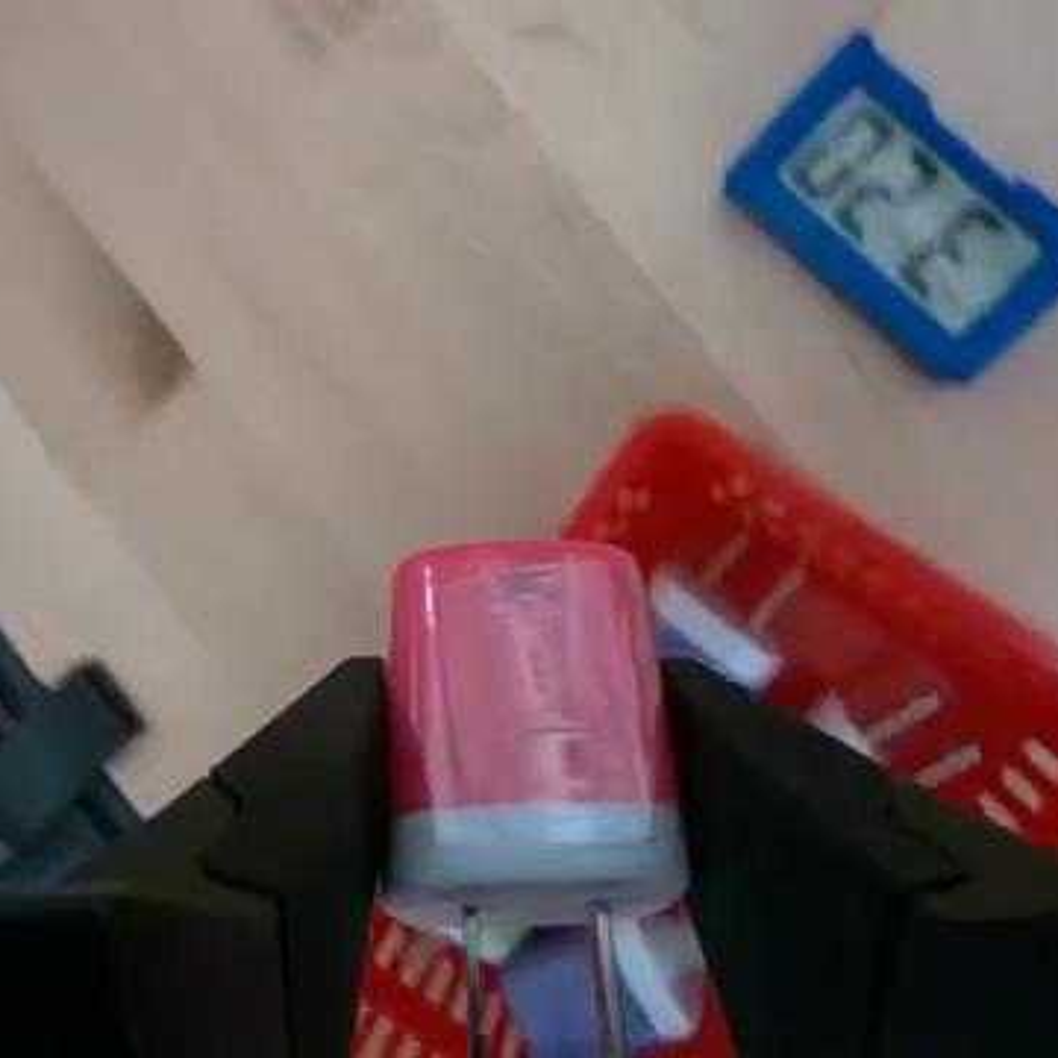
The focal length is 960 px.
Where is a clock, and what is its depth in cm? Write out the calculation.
Pixel: (938, 245)
Edges: (788, 105), (1032, 321)
Span in the image = √((1032 − 788)² + (321 − 105)²) = 326 px
Actual span ≈ 6.2 cm
Depth = focal length × actual span / span in the image = 960 × 6.2 / 326 = 18.3 cm
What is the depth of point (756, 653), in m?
0.18
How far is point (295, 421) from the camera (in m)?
0.23
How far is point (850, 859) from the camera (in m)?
0.06
